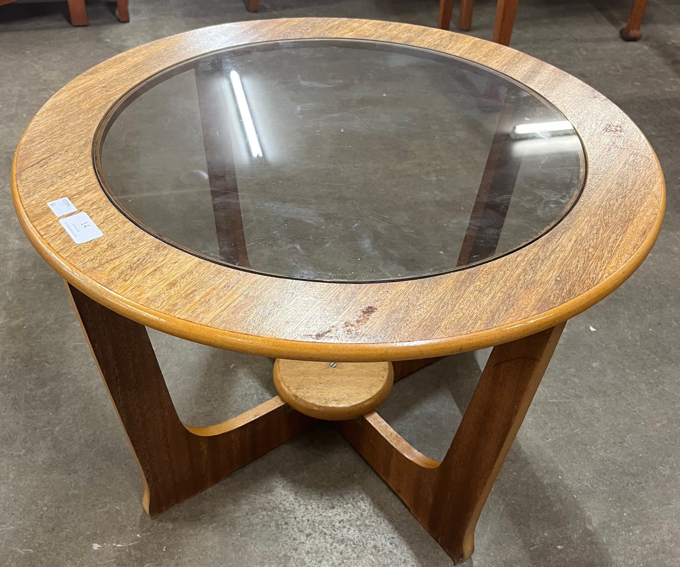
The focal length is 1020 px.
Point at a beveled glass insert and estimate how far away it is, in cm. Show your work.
Location: (339, 158)
Opposite edges: (94, 148), (584, 169)
Apparent size = √((584 - 94)² + (169 - 148)²) = 490 px
Actual size ≈ 56.7 cm
Distance from the camera = focal length · actual size / apparent size = 1020 · 56.7 / 490 = 118.0 cm
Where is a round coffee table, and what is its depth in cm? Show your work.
Location: (336, 233)
Opposite edges: (22, 223), (650, 242)
Apparent size = √((650 - 22)² + (242 - 223)²) = 628 px
Actual size ≈ 70.7 cm
Distance from the camera = focal length · actual size / apparent size = 1020 · 70.7 / 628 = 114.8 cm
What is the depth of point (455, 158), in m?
1.20
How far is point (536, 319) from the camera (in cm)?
95.8
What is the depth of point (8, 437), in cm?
143.2
